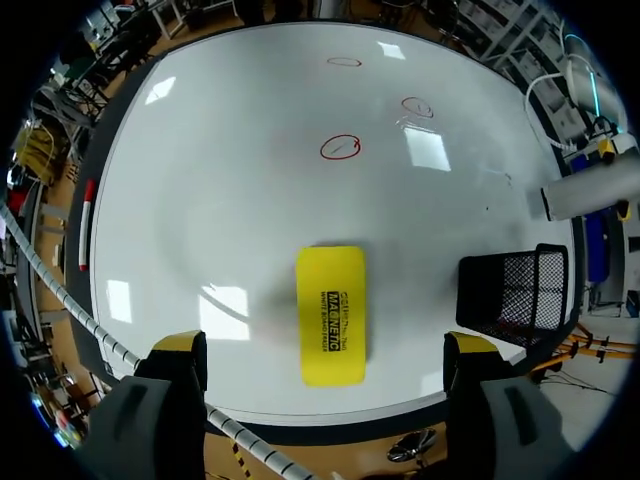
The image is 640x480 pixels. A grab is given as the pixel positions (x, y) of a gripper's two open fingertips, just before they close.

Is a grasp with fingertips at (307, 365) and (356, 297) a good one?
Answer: No

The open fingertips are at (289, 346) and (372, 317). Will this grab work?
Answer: Yes

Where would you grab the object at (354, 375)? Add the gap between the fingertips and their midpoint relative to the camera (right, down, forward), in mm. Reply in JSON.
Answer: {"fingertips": [[286, 317], [372, 313]], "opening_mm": 71, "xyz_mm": [4, 58, 163]}

